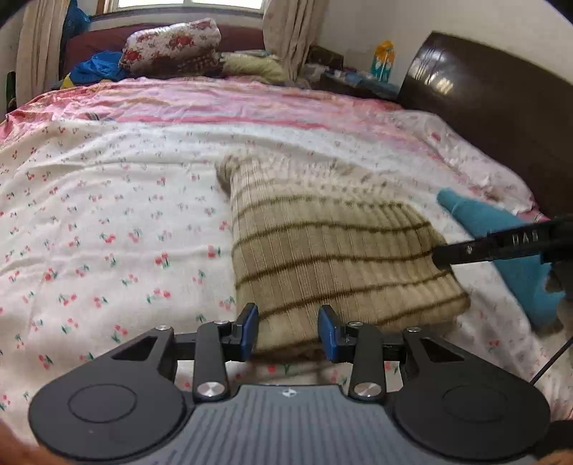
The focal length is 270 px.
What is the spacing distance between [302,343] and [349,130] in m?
0.63

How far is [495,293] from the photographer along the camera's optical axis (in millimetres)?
278

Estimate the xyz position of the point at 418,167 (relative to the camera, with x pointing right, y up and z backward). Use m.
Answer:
(0.332, 0.210, -0.610)

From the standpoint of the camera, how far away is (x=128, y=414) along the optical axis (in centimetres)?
4.4

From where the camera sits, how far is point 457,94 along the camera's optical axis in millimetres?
961

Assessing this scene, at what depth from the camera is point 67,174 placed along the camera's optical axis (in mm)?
259

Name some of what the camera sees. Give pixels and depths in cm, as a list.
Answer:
- striped knit sweater (322, 250): 17.4 cm
- cherry-print sheet (106, 222): 22.1 cm

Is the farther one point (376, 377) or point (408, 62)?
point (408, 62)

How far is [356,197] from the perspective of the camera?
0.712ft

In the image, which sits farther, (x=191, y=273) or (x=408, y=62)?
(x=408, y=62)

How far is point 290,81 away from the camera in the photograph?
1.66 m

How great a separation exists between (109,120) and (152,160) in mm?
255

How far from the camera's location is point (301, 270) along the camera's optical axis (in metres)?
0.16

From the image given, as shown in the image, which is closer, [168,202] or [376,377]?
[376,377]

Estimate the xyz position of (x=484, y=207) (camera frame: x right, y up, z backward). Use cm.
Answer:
(33.3, 7.1, -36.5)

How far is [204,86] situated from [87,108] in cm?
39.9

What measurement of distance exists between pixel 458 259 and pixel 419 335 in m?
0.14

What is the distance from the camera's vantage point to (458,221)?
39.6cm
